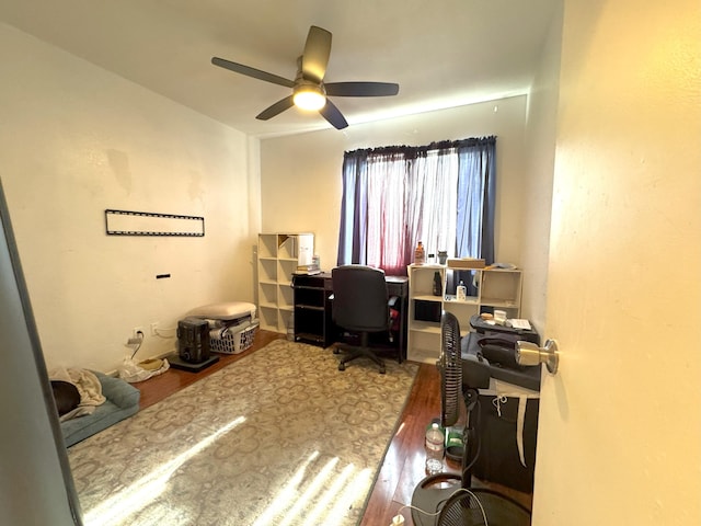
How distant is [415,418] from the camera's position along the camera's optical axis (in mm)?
2057

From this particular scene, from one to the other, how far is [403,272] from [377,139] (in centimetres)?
159

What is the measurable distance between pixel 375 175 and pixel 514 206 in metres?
1.50

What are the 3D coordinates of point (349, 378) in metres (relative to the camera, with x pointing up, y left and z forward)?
(-1.06, 0.01, 2.61)

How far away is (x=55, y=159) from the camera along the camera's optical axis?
2178 millimetres

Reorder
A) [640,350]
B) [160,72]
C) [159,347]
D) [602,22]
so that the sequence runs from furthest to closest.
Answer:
[159,347], [160,72], [602,22], [640,350]

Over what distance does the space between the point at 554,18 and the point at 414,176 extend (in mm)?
1588

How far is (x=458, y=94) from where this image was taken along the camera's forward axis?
2.80 meters

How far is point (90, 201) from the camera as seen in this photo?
7.83 feet

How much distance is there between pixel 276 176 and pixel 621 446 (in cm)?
414

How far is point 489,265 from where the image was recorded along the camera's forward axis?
285cm

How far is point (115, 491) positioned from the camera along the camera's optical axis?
1.43 metres

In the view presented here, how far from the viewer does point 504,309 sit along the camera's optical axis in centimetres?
266

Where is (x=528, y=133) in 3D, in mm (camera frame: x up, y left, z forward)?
(1187, -1628, 2607)

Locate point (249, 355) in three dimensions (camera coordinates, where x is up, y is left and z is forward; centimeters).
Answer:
(-101, 110, 310)

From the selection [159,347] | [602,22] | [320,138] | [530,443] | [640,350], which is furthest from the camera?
[320,138]

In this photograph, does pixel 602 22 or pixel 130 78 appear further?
pixel 130 78

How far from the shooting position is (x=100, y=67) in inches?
94.5

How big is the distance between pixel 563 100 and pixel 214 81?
290 cm

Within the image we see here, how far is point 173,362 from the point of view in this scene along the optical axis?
285cm

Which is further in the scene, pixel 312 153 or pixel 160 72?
pixel 312 153

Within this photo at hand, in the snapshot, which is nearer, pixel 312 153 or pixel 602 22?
pixel 602 22

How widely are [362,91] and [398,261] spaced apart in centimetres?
176
